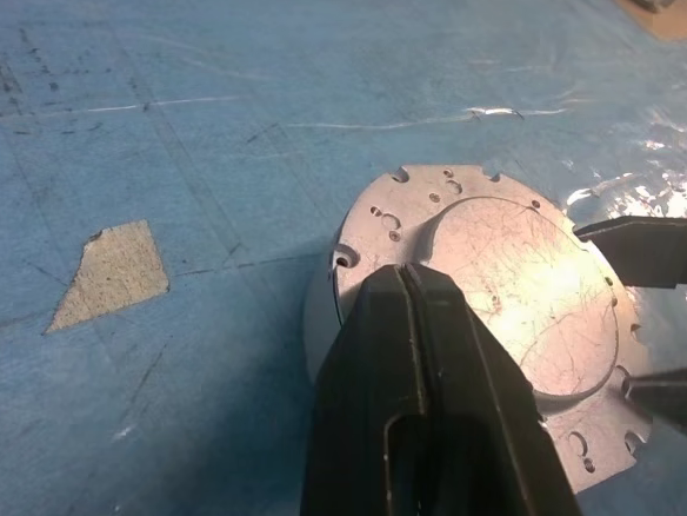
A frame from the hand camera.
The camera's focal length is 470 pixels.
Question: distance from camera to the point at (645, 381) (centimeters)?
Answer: 12 centimeters

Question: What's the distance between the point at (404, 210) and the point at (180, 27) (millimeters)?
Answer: 131 millimeters

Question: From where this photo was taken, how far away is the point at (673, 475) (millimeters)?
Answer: 161 millimeters

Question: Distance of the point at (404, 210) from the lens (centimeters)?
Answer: 13 centimeters

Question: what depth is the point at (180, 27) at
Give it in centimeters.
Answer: 19 centimeters

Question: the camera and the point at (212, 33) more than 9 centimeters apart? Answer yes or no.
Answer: Yes

